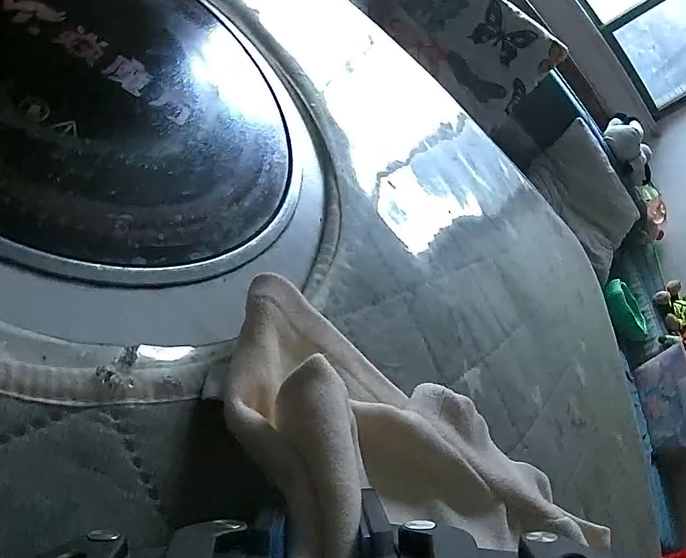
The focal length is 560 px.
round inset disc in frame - yes
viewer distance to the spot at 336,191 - 30.0 centimeters
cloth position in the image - 318,438
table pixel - 468,302
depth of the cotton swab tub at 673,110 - cotton swab tub not visible
